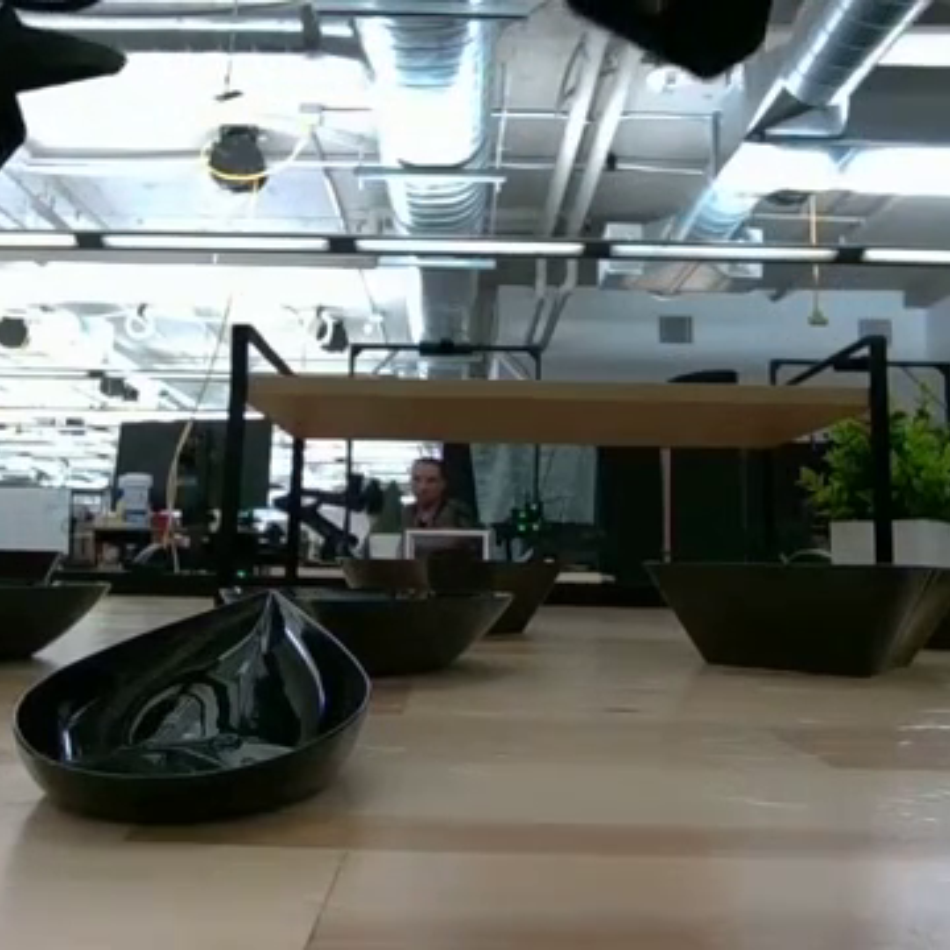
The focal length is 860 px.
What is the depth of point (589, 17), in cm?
25.3
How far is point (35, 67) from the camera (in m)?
0.347
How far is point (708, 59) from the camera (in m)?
0.230
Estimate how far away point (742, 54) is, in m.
0.229
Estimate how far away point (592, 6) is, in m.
0.256
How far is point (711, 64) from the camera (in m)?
0.230
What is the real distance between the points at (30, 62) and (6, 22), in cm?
3.4
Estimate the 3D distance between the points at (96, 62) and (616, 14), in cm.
21.7
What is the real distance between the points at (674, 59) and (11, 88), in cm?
27.1
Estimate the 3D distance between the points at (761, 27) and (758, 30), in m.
0.001
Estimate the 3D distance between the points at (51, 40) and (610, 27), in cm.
24.2
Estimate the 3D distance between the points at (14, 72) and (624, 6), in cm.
24.6
